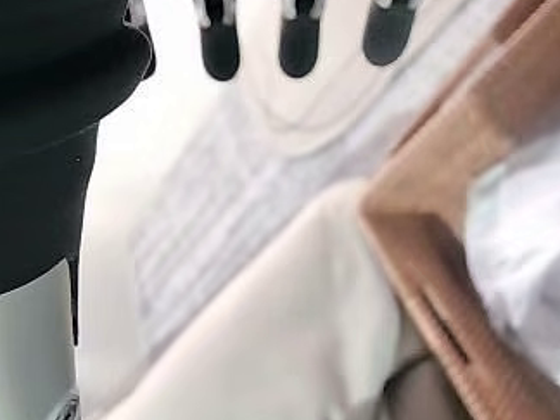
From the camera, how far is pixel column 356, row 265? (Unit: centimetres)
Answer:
48.7 centimetres.
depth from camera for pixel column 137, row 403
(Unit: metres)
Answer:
0.514 metres.
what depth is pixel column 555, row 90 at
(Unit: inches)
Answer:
18.6 inches.
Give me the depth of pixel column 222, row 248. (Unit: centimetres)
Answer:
109.1 centimetres.
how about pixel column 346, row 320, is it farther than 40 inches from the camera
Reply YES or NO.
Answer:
NO.
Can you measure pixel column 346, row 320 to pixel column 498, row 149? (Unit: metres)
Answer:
0.200 metres.
